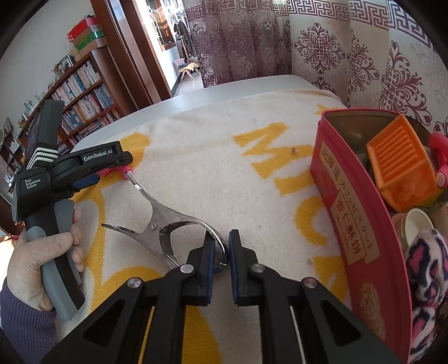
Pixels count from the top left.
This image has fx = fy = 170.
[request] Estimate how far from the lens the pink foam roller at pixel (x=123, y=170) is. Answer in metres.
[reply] 0.218 m.
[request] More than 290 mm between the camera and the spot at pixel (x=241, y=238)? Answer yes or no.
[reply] No.
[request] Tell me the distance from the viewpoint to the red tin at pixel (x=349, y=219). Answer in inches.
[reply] 3.4 in.
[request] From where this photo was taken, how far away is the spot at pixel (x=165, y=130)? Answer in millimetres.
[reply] 269 mm.
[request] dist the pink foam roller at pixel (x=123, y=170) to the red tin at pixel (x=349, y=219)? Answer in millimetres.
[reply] 263 mm.
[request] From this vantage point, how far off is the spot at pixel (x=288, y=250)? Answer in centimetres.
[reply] 11.2 cm.
